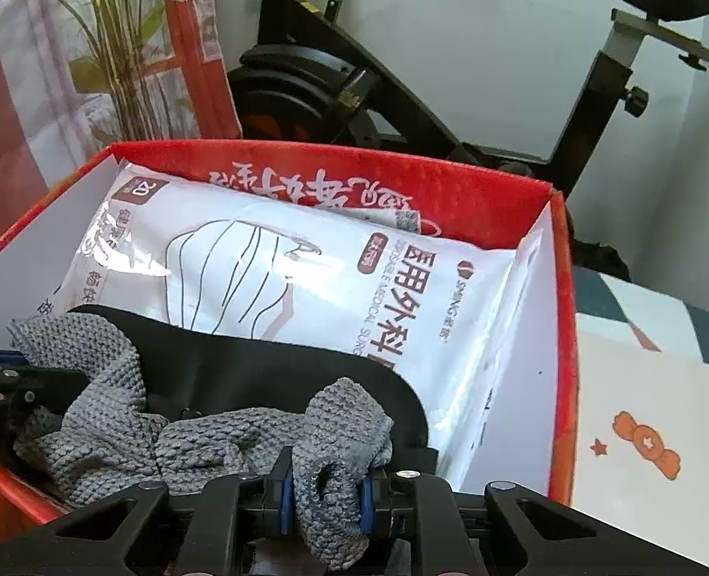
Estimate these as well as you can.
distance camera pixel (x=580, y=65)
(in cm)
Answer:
About 75.7 cm
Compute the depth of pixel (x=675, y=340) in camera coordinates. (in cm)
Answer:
About 29.4 cm
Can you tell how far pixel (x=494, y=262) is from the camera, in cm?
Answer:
About 22.6 cm
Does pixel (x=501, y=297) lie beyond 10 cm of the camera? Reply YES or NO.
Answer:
YES
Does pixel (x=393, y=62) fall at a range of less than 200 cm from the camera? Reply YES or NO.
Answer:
YES
